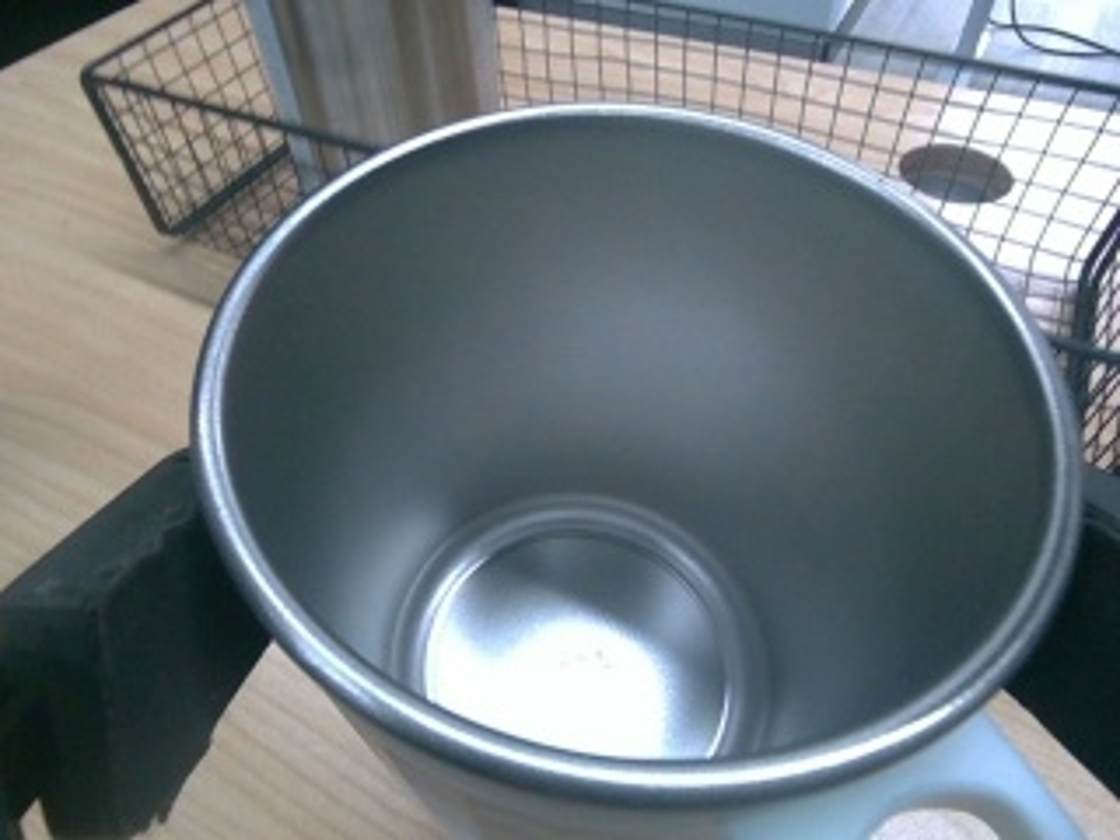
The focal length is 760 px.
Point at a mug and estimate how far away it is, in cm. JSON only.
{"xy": [635, 446], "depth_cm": 12.4}
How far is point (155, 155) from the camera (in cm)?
40.2
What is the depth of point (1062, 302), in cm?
29.6
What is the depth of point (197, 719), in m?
0.07
